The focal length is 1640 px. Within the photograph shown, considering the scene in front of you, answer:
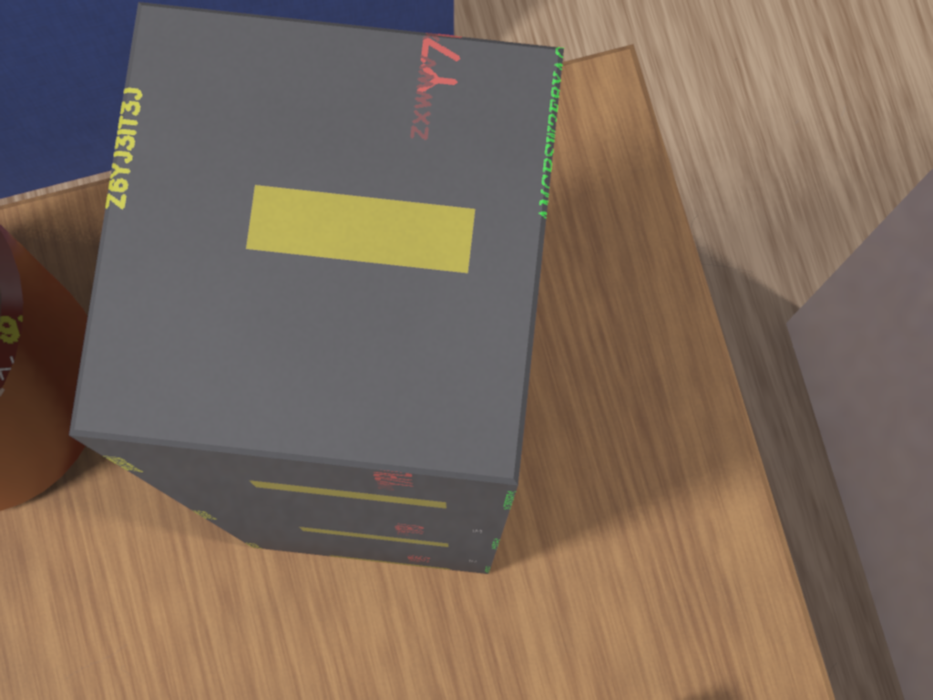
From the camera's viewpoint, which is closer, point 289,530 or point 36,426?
point 289,530

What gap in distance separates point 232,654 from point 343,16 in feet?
2.083

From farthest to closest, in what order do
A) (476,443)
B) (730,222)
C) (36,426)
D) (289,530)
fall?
(730,222), (36,426), (289,530), (476,443)

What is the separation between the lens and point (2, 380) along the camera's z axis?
1.186ft

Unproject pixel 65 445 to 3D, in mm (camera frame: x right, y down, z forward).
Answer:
(-105, 25, 428)

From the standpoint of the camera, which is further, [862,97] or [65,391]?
[862,97]

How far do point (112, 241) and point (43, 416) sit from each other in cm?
17.1

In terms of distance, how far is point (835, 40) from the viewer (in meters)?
1.182

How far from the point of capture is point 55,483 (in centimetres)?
45.0

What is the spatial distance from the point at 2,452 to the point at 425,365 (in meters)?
0.187

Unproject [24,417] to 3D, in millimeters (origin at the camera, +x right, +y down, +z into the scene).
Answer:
(-104, 16, 386)

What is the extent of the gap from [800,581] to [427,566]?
2.341ft

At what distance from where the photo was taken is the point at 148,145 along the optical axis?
0.242m

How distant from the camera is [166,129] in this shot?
0.243 metres

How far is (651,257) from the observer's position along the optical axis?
464 millimetres

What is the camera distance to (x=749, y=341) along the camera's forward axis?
113.9cm

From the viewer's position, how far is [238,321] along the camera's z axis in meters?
0.237
